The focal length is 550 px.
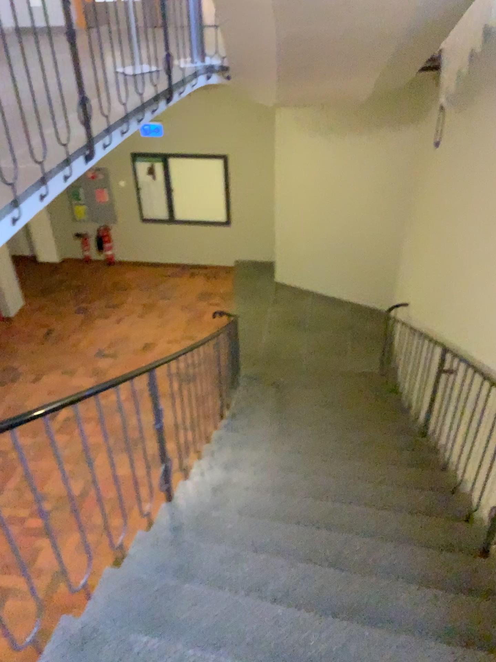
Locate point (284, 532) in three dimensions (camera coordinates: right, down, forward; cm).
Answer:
(18, 102, 269)

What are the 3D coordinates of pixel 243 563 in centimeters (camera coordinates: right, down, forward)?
(-2, 103, 237)

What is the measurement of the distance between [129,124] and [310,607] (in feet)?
10.9

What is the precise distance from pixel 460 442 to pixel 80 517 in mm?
2479

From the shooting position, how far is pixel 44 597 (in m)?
1.88

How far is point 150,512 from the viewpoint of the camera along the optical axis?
2.66 metres

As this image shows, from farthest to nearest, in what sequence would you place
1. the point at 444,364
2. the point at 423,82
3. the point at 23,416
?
the point at 423,82, the point at 444,364, the point at 23,416

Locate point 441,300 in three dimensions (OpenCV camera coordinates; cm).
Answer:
(157, -19, 443)

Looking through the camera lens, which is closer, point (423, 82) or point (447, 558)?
point (447, 558)

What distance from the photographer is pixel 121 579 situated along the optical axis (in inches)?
86.6

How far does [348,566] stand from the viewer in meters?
2.44

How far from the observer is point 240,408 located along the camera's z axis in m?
4.81

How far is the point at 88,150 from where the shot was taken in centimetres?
335

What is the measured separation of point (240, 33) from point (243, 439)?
2.80 metres

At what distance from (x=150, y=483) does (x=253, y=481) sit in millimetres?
848

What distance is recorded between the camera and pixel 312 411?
488 centimetres

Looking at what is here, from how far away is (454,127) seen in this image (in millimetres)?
4375

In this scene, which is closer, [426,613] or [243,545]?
[426,613]

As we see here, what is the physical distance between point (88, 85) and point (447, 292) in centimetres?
298

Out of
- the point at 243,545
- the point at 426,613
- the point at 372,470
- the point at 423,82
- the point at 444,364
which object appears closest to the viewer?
the point at 426,613

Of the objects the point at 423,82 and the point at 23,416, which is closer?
the point at 23,416

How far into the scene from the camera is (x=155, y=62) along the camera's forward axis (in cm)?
416

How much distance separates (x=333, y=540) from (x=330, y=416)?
213 cm
